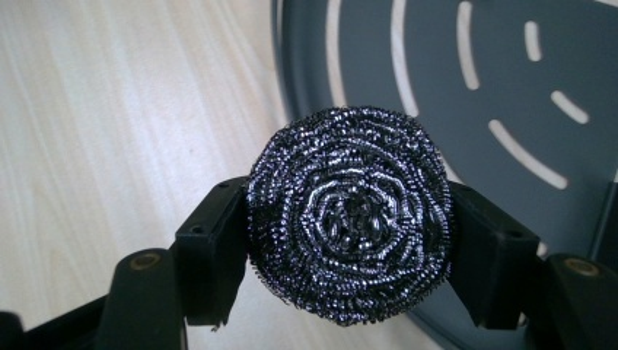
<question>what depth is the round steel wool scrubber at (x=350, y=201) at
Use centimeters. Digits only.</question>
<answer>6</answer>
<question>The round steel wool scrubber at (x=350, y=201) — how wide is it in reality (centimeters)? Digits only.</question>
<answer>4</answer>
